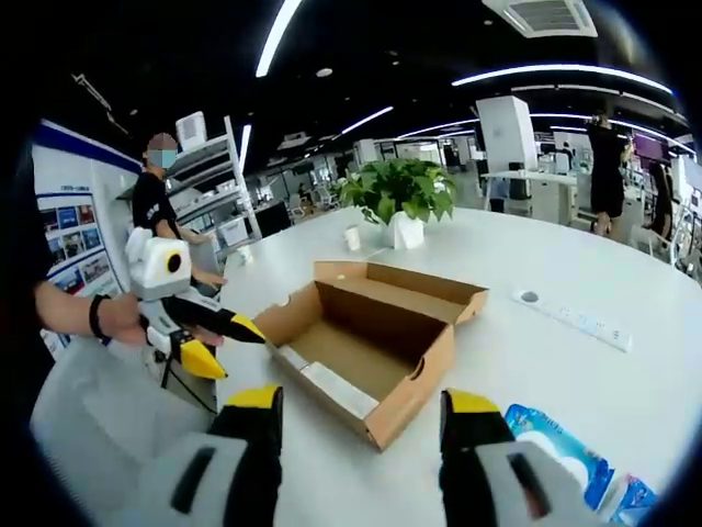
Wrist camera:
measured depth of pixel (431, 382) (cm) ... 24.7
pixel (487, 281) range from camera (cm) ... 46.7
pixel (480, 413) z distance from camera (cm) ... 7.3
